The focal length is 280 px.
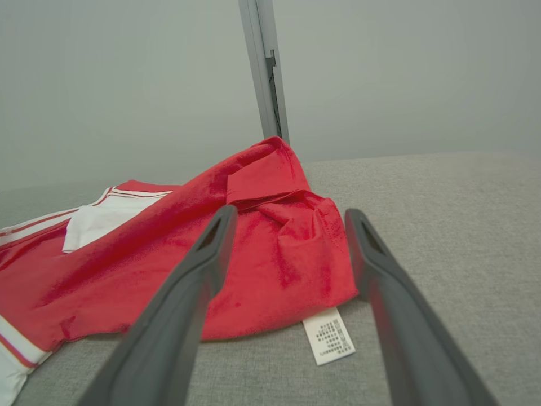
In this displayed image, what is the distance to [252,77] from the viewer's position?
2.039 ft

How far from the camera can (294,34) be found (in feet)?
1.837

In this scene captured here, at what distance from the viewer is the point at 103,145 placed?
784 mm

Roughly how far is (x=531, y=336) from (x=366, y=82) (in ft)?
1.827

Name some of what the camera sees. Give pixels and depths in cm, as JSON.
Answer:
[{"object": "garment", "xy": [159, 254], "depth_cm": 26.0}, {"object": "label", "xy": [328, 336], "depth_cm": 17.4}]

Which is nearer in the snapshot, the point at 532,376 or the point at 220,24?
the point at 532,376

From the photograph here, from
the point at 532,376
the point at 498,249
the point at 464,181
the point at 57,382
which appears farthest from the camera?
the point at 464,181

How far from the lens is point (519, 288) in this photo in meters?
0.177

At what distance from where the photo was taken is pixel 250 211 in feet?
0.959

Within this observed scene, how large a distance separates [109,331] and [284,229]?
0.147m

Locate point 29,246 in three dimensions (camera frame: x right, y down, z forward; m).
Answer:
(-0.254, 0.045, 0.302)

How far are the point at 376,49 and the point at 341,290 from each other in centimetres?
55.0

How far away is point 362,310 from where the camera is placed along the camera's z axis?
7.32 inches

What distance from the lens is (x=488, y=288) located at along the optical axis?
0.181 m

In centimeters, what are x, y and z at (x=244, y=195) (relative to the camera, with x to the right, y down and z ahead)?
(-2.6, -0.8, 29.2)

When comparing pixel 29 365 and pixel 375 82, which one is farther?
pixel 375 82

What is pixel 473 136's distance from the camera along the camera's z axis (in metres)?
0.599

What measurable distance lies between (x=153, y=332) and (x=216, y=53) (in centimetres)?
65.8
